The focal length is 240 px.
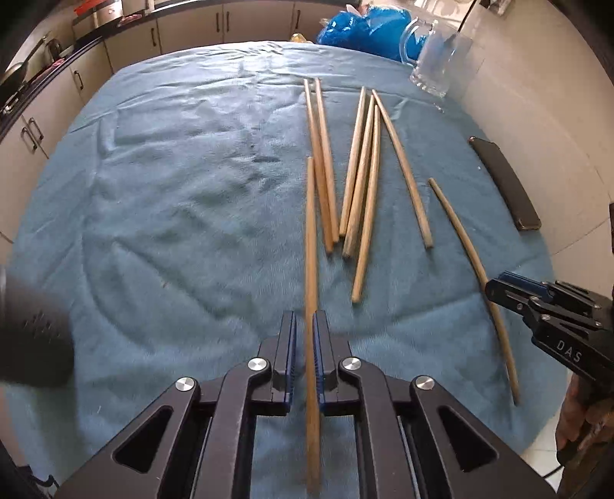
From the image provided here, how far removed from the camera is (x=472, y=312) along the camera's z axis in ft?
0.505

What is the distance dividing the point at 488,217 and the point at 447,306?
0.451 ft

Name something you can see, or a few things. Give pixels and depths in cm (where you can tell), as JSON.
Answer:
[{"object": "wrinkled blue cloth", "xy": [161, 200], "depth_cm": 15.2}, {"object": "blue bag", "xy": [364, 31]}]

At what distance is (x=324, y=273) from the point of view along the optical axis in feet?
0.490

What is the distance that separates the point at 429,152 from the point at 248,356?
0.882ft

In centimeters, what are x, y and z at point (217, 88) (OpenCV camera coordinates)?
(-10.7, -20.7, 22.1)

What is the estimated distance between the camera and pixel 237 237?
5.91 inches

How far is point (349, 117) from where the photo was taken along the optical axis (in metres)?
0.223

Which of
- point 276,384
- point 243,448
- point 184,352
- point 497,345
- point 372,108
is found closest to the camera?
point 243,448

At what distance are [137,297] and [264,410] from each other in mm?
113

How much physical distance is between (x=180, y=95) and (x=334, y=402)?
1.077 feet

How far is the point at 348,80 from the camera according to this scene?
266 mm

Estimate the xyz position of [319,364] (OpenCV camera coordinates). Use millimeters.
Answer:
(5, 39, 80)

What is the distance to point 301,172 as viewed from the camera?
0.180 metres

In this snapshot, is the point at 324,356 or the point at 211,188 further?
the point at 211,188

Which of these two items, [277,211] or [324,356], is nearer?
[324,356]

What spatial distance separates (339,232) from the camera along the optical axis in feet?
0.524

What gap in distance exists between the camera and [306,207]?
16.7 centimetres
